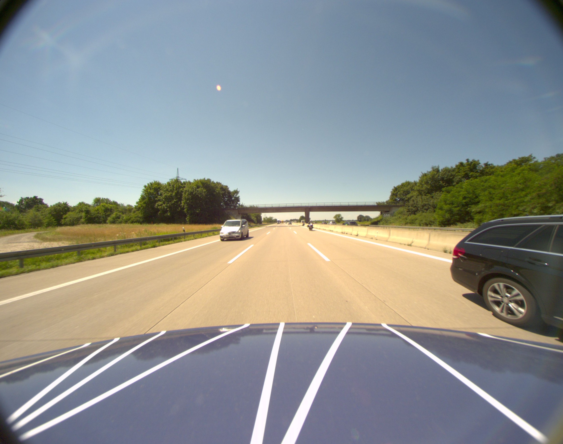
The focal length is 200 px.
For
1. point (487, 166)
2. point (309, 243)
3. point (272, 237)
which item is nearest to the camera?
point (309, 243)

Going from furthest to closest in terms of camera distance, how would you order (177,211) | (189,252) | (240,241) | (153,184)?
(153,184), (177,211), (240,241), (189,252)

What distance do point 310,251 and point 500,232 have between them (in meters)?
7.45

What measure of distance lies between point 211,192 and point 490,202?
60.7 m

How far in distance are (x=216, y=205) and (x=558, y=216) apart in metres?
65.0

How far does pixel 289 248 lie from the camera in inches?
474

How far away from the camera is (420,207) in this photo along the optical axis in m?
49.0

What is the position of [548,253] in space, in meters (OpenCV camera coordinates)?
(4.52, 0.50, 3.37)

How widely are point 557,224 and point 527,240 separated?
30996mm

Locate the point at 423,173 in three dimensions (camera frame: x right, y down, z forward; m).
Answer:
(37.02, -13.24, 51.92)

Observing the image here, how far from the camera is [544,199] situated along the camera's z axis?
22158mm

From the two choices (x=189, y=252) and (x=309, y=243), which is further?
(x=309, y=243)

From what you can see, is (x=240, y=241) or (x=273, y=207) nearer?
(x=240, y=241)

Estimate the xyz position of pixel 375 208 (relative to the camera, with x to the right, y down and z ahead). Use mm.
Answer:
(28778, -4941, 61523)

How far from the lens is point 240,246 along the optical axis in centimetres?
1362

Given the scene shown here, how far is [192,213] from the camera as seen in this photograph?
226 feet

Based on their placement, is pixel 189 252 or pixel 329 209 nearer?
pixel 189 252

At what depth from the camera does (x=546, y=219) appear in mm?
21244

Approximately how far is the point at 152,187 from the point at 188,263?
2997 inches

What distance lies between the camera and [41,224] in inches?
2283

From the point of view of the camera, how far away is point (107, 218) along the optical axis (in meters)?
79.2

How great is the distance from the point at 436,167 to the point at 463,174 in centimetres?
587

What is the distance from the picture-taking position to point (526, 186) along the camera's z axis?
80.2ft
